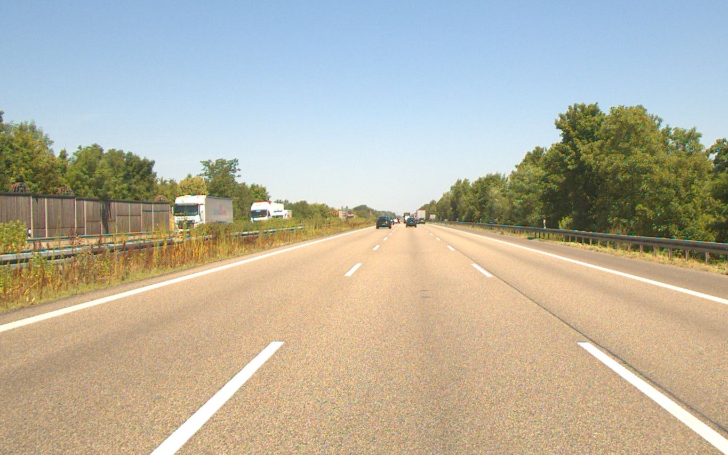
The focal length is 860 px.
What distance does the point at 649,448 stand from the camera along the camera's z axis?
5651mm

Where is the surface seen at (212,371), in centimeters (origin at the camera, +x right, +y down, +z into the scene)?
(-150, 136, 873)

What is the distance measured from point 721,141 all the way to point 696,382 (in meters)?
32.1

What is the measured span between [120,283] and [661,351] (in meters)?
13.6

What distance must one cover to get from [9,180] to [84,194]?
53.7ft

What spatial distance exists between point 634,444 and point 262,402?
305 centimetres

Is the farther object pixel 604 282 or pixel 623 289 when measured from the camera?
pixel 604 282

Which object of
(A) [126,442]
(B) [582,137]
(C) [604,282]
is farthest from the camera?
(B) [582,137]

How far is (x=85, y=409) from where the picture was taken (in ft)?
23.0

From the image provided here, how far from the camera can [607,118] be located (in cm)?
5125

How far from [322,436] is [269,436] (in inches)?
14.3

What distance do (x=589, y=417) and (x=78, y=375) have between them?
490 centimetres

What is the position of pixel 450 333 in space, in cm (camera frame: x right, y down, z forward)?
(116, 133, 1140)

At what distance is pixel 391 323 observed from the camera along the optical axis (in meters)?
12.3

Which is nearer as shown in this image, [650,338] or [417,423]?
[417,423]

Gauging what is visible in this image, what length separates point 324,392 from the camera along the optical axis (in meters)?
7.69

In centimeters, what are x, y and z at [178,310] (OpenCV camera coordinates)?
(-305, 130, 1455)

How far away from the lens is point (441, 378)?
8.30 meters

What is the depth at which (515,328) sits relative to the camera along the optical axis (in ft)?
39.1

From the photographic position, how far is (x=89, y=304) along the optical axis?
50.3ft

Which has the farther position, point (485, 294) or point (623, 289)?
point (623, 289)

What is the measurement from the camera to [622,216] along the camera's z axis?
50997 mm

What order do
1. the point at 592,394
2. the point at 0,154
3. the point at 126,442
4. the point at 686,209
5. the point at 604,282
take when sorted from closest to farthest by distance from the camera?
the point at 126,442, the point at 592,394, the point at 604,282, the point at 686,209, the point at 0,154
